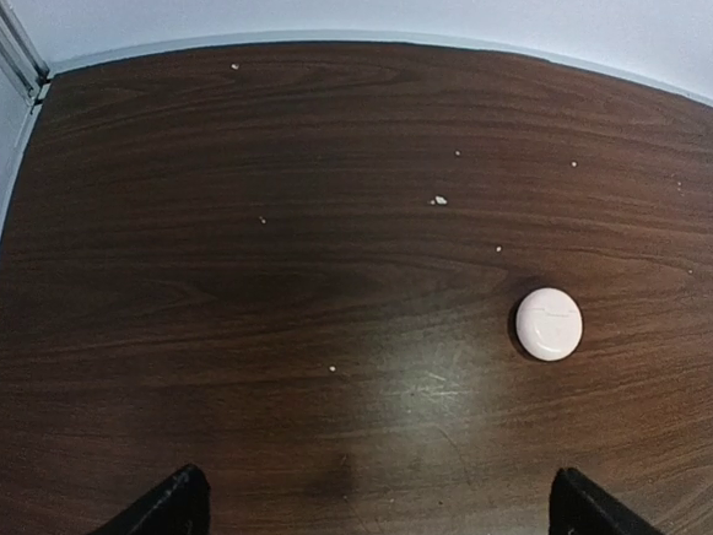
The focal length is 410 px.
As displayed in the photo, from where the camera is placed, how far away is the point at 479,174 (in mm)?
306

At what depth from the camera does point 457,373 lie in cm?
25.3

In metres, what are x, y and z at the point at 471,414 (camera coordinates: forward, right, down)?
(0.245, 0.073, 0.093)

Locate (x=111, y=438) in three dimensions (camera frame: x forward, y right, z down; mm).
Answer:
(220, -160, 109)

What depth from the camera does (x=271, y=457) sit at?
0.746ft

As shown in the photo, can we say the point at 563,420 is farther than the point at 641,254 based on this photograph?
No

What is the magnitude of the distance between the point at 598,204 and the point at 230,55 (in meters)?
0.350

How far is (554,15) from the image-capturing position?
1.109 ft

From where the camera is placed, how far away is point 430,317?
0.869 ft

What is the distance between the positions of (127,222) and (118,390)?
119mm

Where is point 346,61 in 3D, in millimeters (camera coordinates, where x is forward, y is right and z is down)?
(336, -10, -182)

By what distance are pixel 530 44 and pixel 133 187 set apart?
0.407m

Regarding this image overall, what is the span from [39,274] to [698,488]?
0.562m

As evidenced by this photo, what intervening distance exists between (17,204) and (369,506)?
14.15 inches

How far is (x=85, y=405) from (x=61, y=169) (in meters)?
0.194

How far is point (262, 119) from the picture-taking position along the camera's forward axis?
0.308 meters

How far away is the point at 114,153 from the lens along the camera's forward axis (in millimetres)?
289

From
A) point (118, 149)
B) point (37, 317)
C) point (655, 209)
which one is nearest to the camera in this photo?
point (37, 317)

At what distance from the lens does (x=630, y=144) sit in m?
0.341

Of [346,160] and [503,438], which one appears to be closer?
[503,438]

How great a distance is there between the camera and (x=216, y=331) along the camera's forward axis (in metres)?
0.250

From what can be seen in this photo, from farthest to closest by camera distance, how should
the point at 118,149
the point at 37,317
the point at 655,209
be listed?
1. the point at 655,209
2. the point at 118,149
3. the point at 37,317

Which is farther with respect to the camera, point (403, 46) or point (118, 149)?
point (403, 46)
